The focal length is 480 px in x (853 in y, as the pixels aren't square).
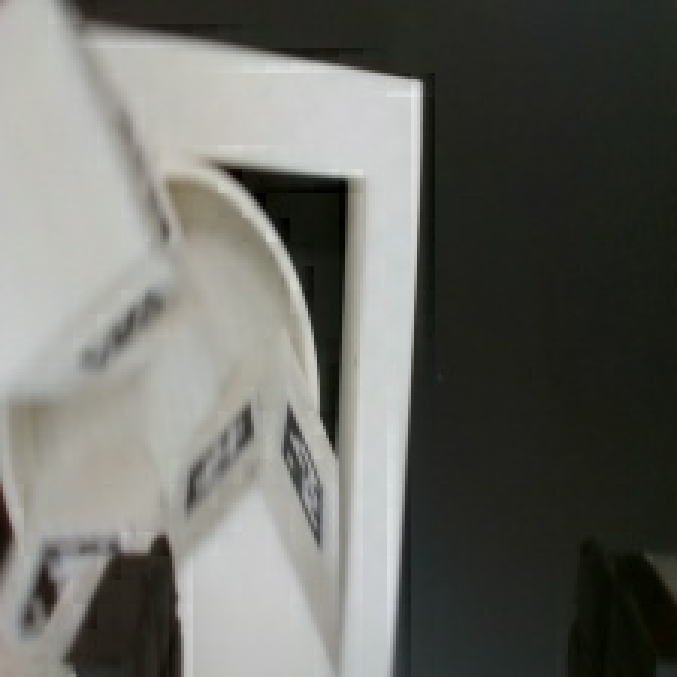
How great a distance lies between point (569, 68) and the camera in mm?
213

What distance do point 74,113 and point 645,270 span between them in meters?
0.242

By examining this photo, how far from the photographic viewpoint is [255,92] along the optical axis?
0.155 m

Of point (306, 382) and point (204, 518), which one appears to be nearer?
point (204, 518)

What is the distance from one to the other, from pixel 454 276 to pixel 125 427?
0.137m

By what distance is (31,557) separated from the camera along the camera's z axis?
0.435 feet

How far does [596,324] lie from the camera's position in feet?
0.748

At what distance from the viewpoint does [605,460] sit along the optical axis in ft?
0.777

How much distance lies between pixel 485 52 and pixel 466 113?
0.053ft

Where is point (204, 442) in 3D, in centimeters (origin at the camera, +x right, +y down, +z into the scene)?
(-4.2, 1.8, 14.3)

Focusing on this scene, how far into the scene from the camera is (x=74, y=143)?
9.1 centimetres

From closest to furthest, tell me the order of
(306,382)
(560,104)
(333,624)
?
1. (333,624)
2. (306,382)
3. (560,104)

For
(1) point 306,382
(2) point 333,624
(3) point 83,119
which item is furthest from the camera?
(1) point 306,382

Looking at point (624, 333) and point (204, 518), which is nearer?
point (204, 518)

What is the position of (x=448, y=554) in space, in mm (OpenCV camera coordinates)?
(49, 58, 222)

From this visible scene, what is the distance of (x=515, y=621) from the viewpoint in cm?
23.4

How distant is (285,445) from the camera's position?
12.4 cm

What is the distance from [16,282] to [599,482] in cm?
24.4

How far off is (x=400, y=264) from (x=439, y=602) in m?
0.103

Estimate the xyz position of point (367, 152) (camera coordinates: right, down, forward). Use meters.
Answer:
(0.008, -0.035, 0.165)

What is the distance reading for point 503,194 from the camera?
21.1 cm

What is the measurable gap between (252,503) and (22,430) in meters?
0.104

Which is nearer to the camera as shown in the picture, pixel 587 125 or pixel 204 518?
pixel 204 518
